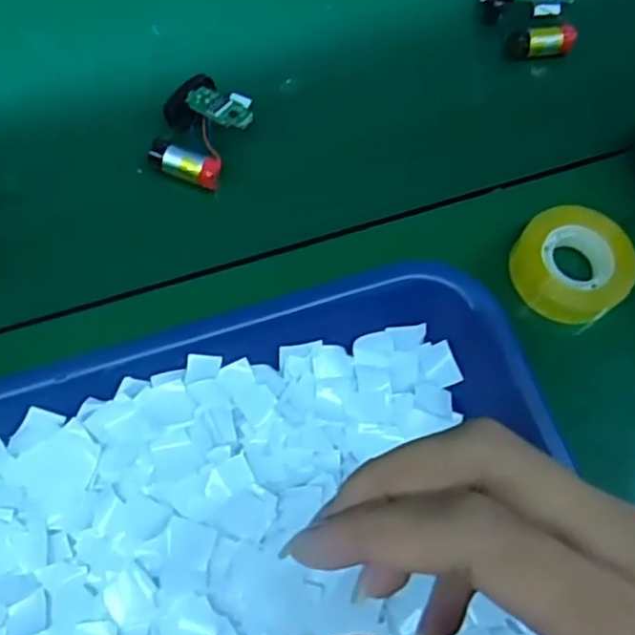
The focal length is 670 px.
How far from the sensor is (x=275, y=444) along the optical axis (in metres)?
0.280

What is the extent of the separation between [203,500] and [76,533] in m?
0.052

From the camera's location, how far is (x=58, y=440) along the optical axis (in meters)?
0.274

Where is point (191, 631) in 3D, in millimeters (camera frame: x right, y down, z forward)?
(-45, 112, 241)

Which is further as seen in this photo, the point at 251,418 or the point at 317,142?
the point at 317,142

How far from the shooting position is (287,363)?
0.980 ft

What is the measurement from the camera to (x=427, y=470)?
0.549 feet

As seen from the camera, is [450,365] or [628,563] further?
[450,365]

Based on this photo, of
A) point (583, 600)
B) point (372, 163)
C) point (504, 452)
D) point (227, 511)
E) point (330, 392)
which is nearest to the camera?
point (583, 600)

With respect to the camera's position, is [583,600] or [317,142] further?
[317,142]

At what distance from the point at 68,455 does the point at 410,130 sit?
24.6 centimetres

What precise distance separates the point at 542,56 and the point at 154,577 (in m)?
0.346

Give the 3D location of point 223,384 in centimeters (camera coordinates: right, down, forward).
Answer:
(-4.0, 2.9, 28.8)

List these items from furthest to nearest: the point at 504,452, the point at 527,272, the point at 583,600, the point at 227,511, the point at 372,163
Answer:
the point at 372,163
the point at 527,272
the point at 227,511
the point at 504,452
the point at 583,600

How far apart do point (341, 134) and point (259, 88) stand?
5.2cm

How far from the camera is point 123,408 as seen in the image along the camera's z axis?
10.97 inches

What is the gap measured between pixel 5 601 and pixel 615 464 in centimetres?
28.5

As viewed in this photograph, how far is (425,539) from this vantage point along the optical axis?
0.482 feet

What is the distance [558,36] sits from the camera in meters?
0.386

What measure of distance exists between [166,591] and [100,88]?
10.27 inches

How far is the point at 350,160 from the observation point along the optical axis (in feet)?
1.210

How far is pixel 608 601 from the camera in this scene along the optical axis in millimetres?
136

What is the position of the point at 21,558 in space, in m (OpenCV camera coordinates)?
(-0.117, 0.095, 0.267)
